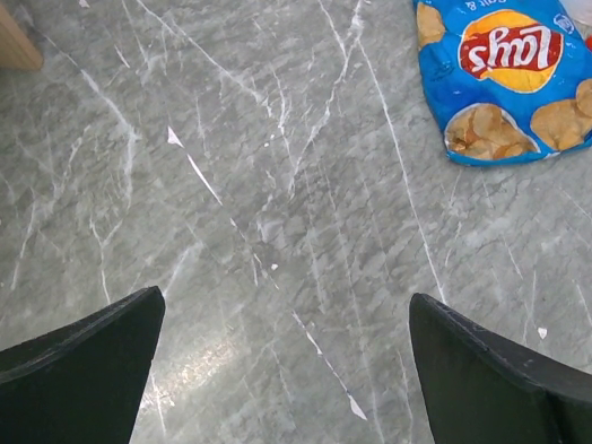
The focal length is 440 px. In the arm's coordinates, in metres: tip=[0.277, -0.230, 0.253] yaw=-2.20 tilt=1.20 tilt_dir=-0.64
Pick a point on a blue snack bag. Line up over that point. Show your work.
Blue snack bag: at (518, 90)
Going straight down, the gripper lands at: (281, 359)
Gap right in the picture ≈ 0.221 m
Gap up in the picture ≈ 0.254 m
Picture right, in the arm's axes = (cos(yaw), sin(yaw)) = (cos(-2.20), sin(-2.20)) = (-0.589, -0.808)
Picture up, in the arm's axes = (-sin(yaw), cos(yaw)) = (0.808, -0.589)
Move = gap right × picture right + gap up × picture up = 0.221 × (-0.589, -0.808) + 0.254 × (0.808, -0.589) = (0.075, -0.328) m
New position = tip + move = (0.277, -0.230) + (0.075, -0.328) = (0.352, -0.558) m
Length of the move = √(0.075² + (-0.328)²) = 0.336 m
Lined up to begin with (within 0.02 m)? 0.336 ≥ 0.02, so no
